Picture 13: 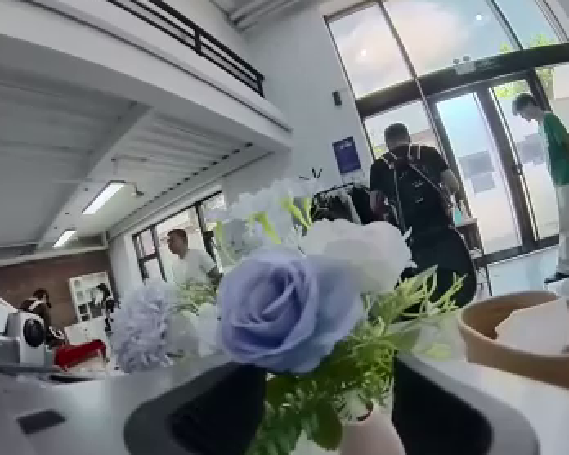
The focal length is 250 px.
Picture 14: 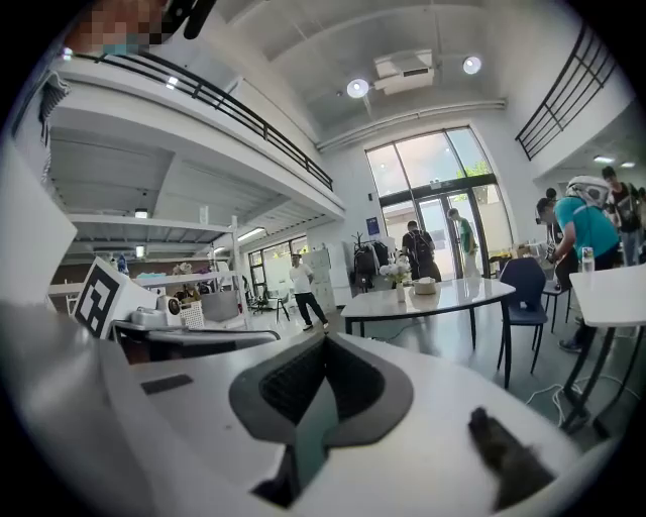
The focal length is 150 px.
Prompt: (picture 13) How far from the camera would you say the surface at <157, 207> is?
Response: roughly 4.94 m

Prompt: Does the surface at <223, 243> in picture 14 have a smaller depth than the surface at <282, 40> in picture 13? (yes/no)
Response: no

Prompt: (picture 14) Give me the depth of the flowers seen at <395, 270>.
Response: roughly 0.94 m

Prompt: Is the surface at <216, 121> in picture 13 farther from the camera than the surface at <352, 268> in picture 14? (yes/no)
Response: no

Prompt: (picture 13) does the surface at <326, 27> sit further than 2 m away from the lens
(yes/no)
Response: yes

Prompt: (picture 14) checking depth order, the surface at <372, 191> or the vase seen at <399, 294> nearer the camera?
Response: the vase seen at <399, 294>

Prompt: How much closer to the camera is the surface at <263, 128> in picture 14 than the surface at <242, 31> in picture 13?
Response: 1.68 m

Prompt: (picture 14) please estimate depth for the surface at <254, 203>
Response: roughly 3.07 m

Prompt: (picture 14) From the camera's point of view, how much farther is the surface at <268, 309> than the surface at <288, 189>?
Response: roughly 3.13 m

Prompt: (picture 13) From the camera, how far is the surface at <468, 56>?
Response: roughly 2.53 m

